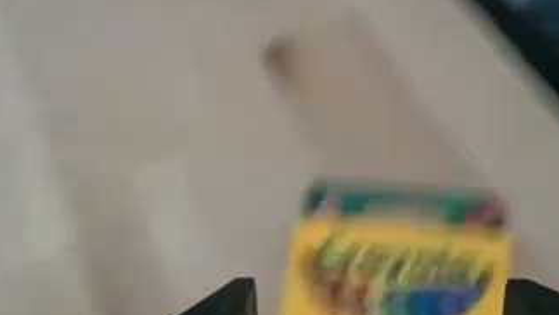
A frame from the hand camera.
The camera sees the spot at pixel (71, 90) at a depth of 23.9cm.
Comparing the spot at pixel (404, 201) and the spot at pixel (525, 14), the smaller distance from the camera belongs to the spot at pixel (404, 201).
From where the picture was taken, the spot at pixel (409, 42) is about 23.2cm away.
Along the camera's viewing axis, the spot at pixel (0, 177) is 22.1cm out.
In camera coordinates, the spot at pixel (478, 115) has a depth of 20.9cm.
The estimated depth of the spot at pixel (47, 151) from the camera is 22.5cm.
